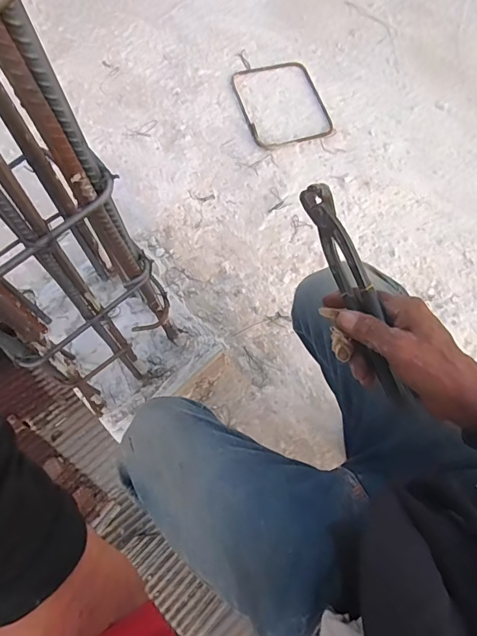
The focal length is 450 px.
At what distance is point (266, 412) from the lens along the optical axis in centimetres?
79.9

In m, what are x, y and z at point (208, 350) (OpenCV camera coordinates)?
(-0.053, 0.056, 0.774)

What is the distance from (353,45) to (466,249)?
0.58 meters

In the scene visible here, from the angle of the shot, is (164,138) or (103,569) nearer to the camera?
(103,569)

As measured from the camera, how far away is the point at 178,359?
761 mm

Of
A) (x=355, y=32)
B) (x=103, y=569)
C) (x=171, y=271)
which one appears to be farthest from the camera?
(x=355, y=32)

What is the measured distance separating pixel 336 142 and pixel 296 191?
16.8 cm

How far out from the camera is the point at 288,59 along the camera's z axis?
1.07 metres

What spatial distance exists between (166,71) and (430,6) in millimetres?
711

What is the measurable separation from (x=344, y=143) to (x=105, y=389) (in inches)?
28.71

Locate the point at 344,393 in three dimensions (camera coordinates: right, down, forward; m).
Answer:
(0.126, 0.090, 0.528)

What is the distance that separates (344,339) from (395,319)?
48mm

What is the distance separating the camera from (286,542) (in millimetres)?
477

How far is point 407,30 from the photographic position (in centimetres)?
111.0

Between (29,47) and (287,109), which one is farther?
(287,109)

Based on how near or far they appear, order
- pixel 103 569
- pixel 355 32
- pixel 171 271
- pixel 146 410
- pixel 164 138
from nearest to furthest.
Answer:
pixel 103 569, pixel 146 410, pixel 171 271, pixel 164 138, pixel 355 32

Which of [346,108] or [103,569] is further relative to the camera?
[346,108]

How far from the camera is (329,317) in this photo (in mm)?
421

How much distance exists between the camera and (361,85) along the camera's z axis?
3.447 ft

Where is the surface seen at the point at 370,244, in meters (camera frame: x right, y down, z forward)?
(0.267, -0.150, 0.903)

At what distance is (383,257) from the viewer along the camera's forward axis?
889 millimetres

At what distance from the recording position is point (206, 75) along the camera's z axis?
41.23 inches

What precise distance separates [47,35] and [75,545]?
3.963 ft
